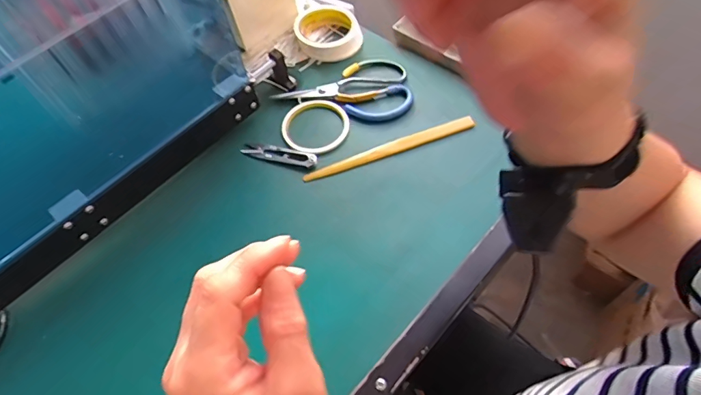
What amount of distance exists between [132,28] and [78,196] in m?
0.20

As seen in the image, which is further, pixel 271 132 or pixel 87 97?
pixel 271 132

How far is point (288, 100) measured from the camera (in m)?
0.63

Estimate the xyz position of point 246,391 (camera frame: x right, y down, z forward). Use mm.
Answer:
(-42, 78, 178)

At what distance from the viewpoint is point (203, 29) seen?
69.0 centimetres

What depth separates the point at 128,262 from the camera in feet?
1.76

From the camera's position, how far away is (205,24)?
686 millimetres

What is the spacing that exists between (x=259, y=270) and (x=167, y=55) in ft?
1.45

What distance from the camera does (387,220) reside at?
53.4 cm

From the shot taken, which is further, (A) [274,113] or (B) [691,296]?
(A) [274,113]

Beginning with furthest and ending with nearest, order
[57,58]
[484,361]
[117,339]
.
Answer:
[484,361] → [117,339] → [57,58]

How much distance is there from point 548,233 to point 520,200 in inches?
0.80

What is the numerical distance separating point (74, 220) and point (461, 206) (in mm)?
428

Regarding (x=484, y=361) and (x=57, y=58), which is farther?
(x=484, y=361)

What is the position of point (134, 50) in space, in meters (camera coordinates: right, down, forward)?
(-0.246, -0.167, 0.502)

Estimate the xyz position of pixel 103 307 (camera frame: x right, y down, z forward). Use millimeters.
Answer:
(-286, 128, 511)

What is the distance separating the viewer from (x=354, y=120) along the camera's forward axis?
0.60 m

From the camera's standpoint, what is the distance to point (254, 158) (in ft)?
1.91

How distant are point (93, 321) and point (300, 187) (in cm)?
28.2

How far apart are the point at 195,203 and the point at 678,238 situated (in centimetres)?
50.5

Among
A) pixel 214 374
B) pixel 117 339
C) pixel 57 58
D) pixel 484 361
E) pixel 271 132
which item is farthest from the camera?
pixel 484 361

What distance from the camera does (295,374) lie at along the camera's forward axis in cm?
18.1

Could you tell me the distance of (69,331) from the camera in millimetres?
490
